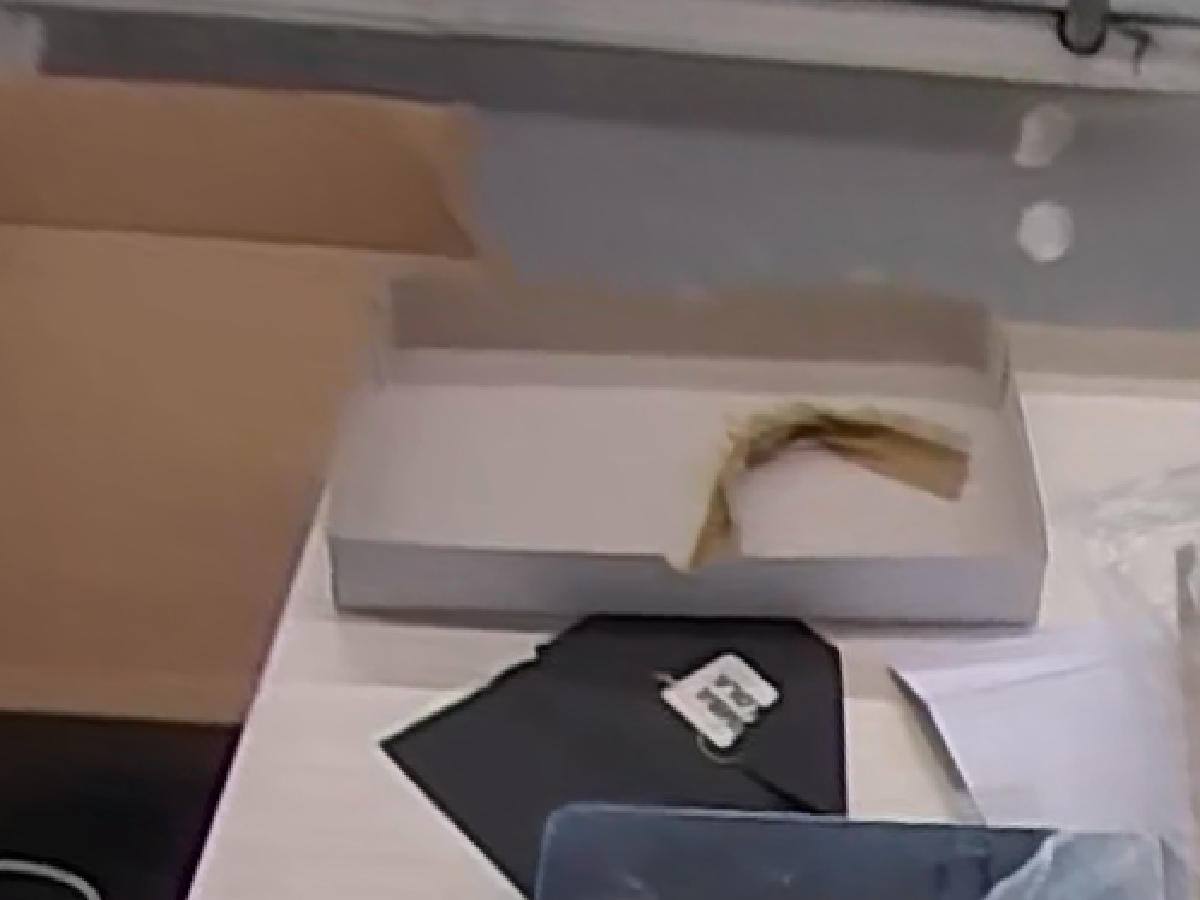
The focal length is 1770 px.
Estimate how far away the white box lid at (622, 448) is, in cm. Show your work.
Endpoints: (336, 443), (1035, 461)
Real span ~ 29.4 cm
Span in the image = sqrt((1035 - 336)**2 + (461 - 443)**2) = 699 px
Depth = focal length * real span / span in the image = 1770 * 29.4 / 699 = 74.4 cm
